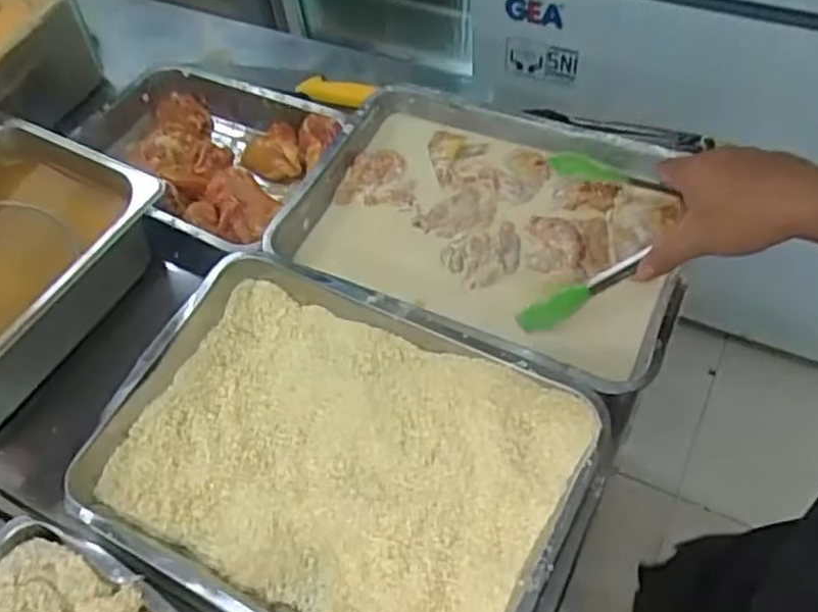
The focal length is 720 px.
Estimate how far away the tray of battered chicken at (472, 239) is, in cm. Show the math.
Edge pixels: (326, 154), (671, 300)
True size: about 37.5 cm
Apparent size = sqrt((671 - 326)^2 + (300 - 154)^2) = 375 px
Depth = focal length * true size / apparent size = 720 * 37.5 / 375 = 72.0 cm
